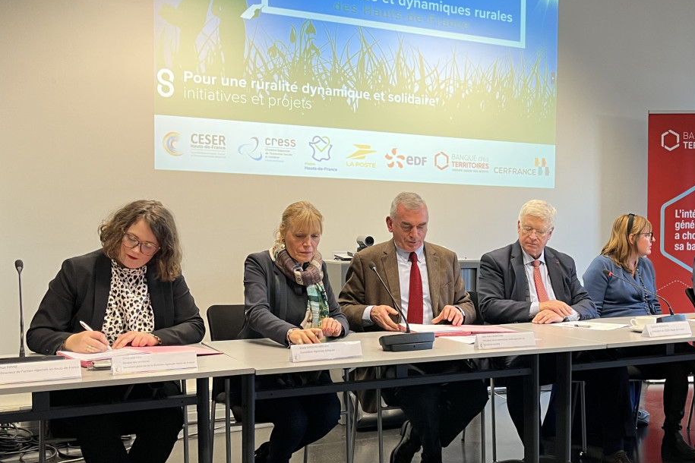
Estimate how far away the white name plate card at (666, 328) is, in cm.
305.9
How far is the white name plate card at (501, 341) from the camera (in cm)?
272.3
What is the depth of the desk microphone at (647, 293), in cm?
341.3
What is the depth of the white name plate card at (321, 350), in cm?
240.0
